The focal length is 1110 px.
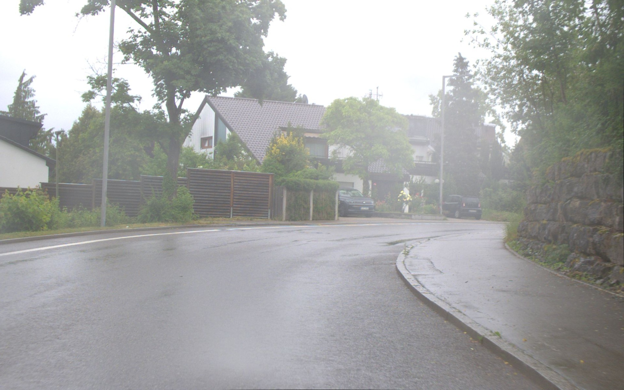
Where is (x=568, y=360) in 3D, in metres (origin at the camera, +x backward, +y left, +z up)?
(-9.03, -2.10, -1.37)

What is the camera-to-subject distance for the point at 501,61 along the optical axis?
33.1 meters

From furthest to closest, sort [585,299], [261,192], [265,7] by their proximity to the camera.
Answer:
[261,192], [265,7], [585,299]

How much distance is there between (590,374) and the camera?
837cm

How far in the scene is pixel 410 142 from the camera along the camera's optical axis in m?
65.3

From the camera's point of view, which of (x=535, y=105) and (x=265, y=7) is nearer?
(x=535, y=105)

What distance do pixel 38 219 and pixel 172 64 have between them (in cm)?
1022

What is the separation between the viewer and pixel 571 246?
19291 millimetres

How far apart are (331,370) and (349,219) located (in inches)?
1709

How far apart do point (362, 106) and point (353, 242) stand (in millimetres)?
36059

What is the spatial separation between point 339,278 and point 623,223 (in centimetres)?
445

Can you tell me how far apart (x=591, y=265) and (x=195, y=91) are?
88.4 feet

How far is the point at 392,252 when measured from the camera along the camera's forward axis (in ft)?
81.9

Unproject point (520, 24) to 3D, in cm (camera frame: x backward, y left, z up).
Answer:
(-3236, -611, 482)

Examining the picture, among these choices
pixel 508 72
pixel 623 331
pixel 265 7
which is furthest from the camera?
pixel 265 7

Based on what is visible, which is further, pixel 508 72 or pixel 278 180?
pixel 278 180

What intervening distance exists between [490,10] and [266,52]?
36.1 ft

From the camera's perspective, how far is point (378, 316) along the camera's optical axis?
506 inches

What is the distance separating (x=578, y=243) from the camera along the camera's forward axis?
1943 cm

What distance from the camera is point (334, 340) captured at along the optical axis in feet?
34.9

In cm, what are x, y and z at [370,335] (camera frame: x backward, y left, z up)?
(-1107, -61, -143)

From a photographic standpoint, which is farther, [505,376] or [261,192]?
[261,192]

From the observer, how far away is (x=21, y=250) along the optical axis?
23.5 m
